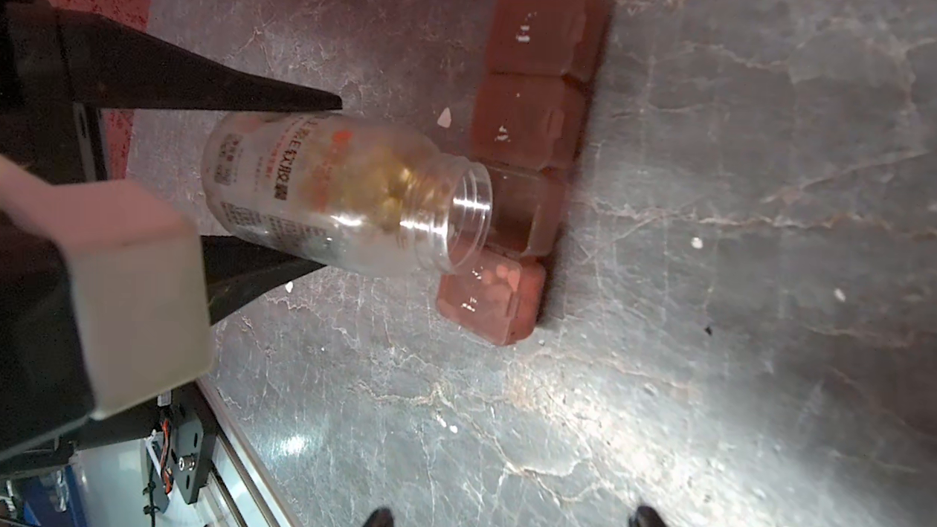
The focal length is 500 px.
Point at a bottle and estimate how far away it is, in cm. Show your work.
Location: (336, 188)
Edge pixels: (202, 161), (488, 224)
Span in the image = sqrt((488 - 202)^2 + (224 - 161)^2) = 293 px
True span: about 9.8 cm
Depth = focal length * true span / span in the image = 500 * 9.8 / 293 = 16.7 cm
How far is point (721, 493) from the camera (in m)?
0.14
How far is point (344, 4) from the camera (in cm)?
28.6
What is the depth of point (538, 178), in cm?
16.6
